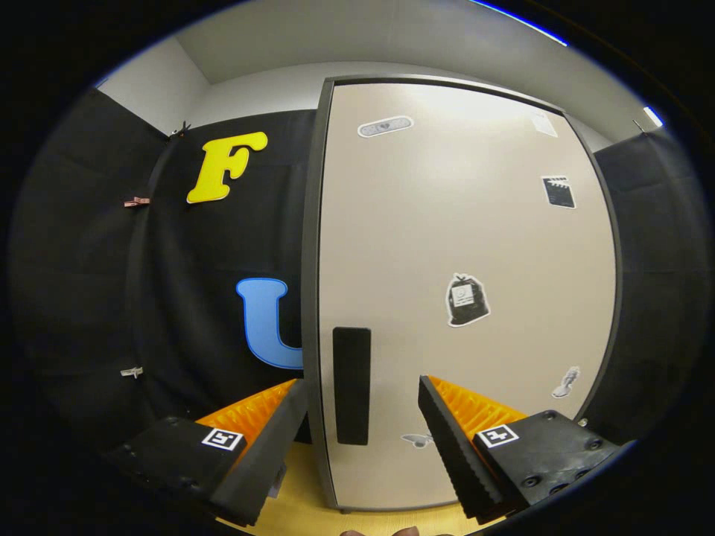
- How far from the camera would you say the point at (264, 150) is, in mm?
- 679 millimetres
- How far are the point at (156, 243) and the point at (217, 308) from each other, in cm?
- 36.3 centimetres
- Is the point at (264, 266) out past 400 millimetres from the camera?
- yes
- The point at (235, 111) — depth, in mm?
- 700 millimetres
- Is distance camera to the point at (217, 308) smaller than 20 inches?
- no
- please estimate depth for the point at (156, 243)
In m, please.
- 0.631 metres
